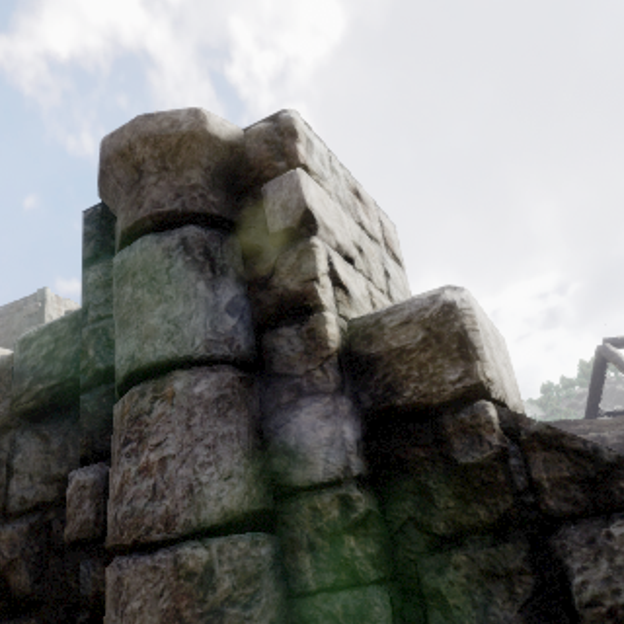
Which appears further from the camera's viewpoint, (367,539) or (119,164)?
(119,164)

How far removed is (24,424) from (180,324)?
1536mm

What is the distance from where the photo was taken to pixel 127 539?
2079 mm

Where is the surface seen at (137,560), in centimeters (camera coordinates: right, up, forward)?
(-59, -83, 205)

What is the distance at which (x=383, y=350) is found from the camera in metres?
2.42

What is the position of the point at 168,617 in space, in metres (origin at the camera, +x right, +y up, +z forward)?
(-0.45, -0.96, 1.93)

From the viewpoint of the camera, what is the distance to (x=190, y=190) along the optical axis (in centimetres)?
263

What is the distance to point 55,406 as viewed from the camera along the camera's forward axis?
10.5 feet

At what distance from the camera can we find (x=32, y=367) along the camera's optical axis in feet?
10.8

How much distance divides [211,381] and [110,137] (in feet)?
4.11

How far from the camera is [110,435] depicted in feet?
8.80

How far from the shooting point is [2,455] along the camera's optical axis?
333 cm

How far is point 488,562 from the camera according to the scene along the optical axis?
2077 millimetres

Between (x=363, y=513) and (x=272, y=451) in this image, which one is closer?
(x=363, y=513)

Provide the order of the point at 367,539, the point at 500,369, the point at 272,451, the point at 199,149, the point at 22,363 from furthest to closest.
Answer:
the point at 22,363
the point at 199,149
the point at 500,369
the point at 272,451
the point at 367,539

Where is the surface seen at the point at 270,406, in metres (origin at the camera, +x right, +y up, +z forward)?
(-0.16, -0.36, 2.36)

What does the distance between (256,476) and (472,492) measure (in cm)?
76

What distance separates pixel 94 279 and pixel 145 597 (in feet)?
5.26

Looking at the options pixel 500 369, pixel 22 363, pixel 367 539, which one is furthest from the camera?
pixel 22 363

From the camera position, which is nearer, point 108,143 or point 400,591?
point 400,591

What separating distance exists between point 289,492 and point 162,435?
49 centimetres

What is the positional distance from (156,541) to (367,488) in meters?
0.74

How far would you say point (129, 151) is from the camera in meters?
2.67
